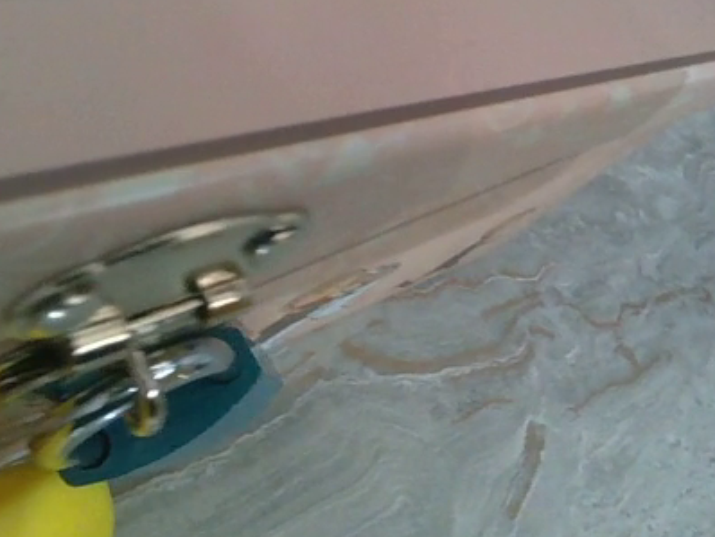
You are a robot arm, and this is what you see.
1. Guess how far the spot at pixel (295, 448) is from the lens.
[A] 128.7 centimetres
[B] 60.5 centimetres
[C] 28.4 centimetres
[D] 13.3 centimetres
D
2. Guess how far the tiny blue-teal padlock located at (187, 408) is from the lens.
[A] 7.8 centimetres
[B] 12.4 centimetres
A
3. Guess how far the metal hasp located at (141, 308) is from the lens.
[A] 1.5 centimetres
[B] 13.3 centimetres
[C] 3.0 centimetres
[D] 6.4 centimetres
D
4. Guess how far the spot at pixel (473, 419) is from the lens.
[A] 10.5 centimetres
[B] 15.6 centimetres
B
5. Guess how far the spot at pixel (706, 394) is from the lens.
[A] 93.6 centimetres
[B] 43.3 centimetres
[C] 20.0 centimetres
C
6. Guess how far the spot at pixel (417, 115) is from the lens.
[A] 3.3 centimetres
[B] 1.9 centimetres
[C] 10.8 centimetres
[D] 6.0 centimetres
D
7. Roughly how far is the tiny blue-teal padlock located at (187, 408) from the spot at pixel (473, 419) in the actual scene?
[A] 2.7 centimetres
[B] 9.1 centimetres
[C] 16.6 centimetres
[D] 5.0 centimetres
B
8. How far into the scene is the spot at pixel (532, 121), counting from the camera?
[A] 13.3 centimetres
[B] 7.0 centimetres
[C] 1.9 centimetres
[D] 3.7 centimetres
B
